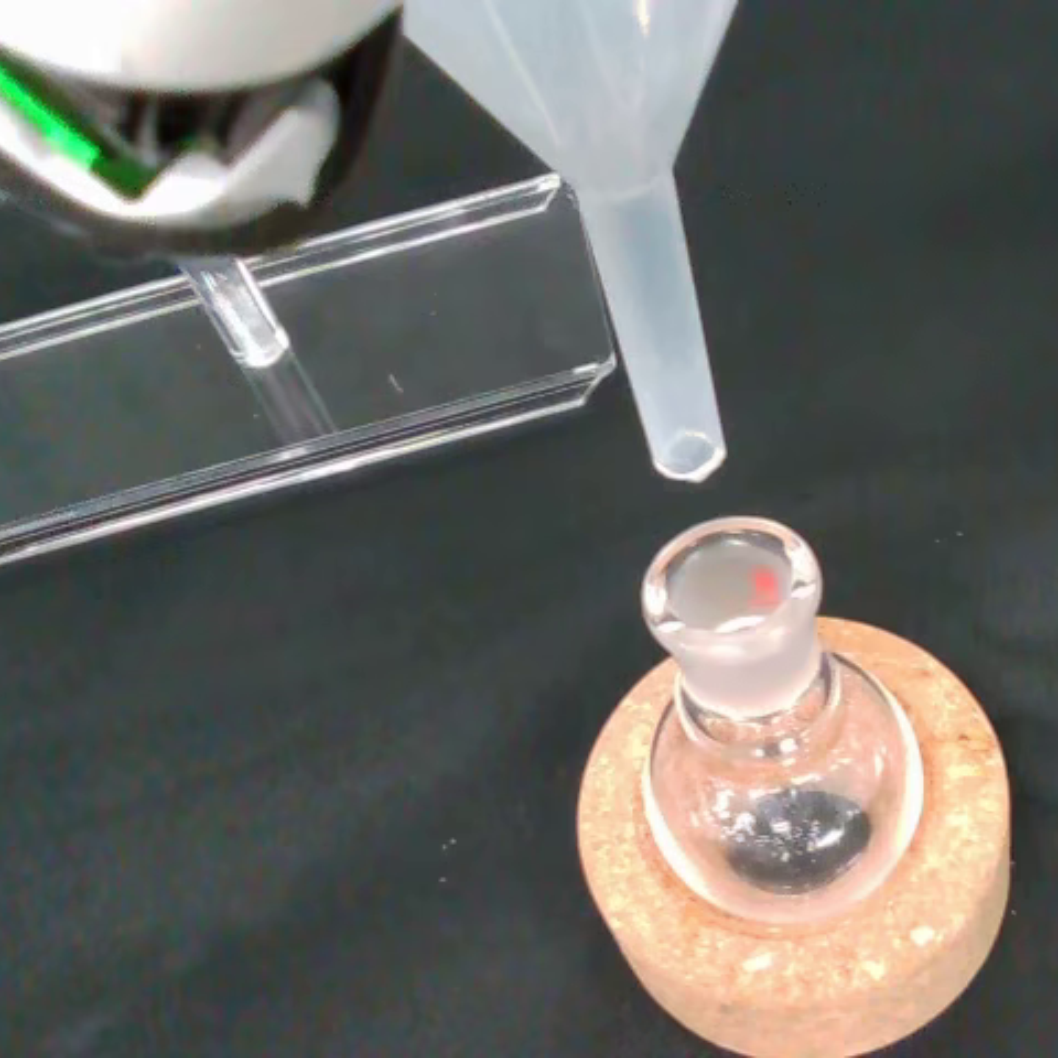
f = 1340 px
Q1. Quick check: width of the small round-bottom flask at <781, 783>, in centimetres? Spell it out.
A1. Four centimetres

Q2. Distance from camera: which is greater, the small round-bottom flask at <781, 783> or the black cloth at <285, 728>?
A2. The black cloth

